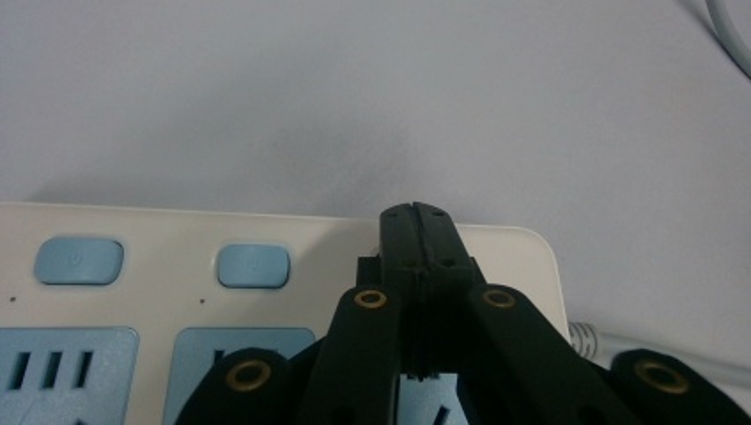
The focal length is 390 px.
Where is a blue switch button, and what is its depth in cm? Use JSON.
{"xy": [254, 266], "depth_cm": 10.2}
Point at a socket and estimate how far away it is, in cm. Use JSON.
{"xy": [197, 349], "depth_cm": 9.4}
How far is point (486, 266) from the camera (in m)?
0.12
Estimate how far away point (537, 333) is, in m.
0.06
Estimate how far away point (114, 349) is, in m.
0.09
